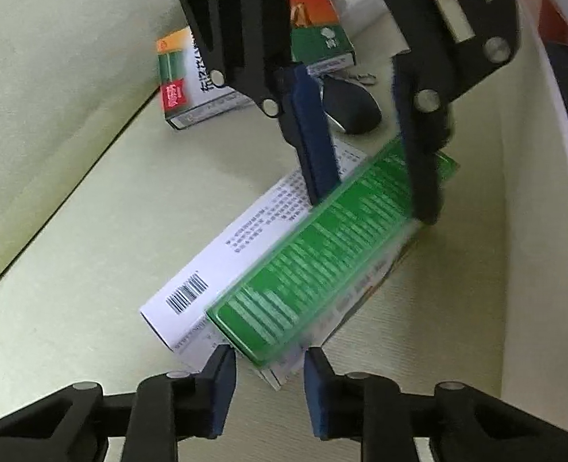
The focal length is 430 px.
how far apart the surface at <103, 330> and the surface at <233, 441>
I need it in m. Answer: 0.104 m
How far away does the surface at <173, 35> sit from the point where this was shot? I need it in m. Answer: 0.328 m
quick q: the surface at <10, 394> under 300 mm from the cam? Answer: Yes
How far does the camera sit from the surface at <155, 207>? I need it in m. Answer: 0.275 m
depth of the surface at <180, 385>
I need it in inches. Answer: 4.2 in
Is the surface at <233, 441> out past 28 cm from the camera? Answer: No
